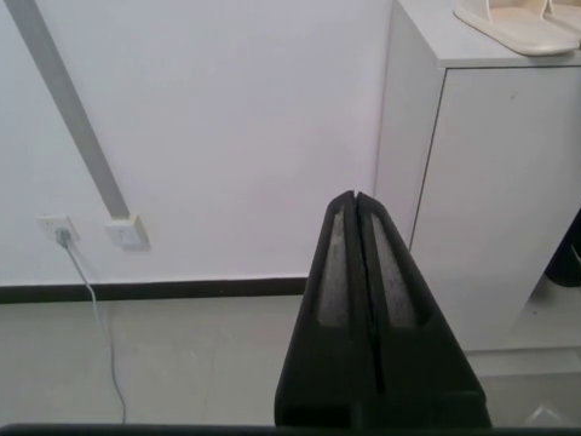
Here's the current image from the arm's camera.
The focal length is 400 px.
From the camera's point of view, is the point at 156,214 or the point at 527,59 farther away? Format: JSON
Answer:
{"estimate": "point at 156,214"}
As seen in the photo, which lies farther from the camera: the point at 207,361 or the point at 475,246? Format: JSON
Answer:
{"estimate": "point at 207,361"}
please estimate depth for the point at 195,196
Measure in metres. A rough figure will do. Format: JSON
Answer:
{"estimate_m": 0.72}
